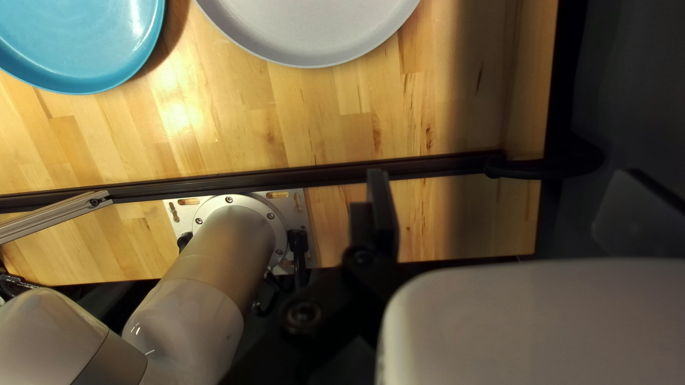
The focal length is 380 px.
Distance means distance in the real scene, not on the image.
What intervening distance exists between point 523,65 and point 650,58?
115 mm

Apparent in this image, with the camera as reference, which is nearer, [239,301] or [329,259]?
[239,301]

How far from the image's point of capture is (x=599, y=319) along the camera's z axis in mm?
66

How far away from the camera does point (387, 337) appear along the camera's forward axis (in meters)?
0.07

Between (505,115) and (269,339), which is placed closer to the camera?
(269,339)

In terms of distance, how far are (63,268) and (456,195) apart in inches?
22.78

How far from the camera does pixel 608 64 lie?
42.2 cm

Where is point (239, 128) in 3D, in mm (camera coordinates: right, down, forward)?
(-116, -73, 446)

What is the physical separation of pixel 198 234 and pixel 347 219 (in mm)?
182

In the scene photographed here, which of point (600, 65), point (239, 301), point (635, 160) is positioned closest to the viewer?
point (239, 301)

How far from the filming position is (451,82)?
1.324ft

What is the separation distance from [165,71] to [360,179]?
252 mm

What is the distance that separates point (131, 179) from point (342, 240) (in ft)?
0.94

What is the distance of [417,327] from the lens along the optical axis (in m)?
0.07

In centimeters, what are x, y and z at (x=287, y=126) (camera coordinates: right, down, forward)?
(-5.9, -7.4, 44.0)

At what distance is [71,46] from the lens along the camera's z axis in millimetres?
413

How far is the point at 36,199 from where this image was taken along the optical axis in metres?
0.51

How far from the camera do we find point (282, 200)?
0.48 m

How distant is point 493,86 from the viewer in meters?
0.40

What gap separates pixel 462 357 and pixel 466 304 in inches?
0.41

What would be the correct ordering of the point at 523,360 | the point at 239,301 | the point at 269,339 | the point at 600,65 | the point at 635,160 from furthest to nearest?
the point at 600,65
the point at 635,160
the point at 239,301
the point at 269,339
the point at 523,360

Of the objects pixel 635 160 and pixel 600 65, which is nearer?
pixel 635 160

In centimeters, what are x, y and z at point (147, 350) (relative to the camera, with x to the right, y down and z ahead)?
(-13.9, 11.7, 27.6)
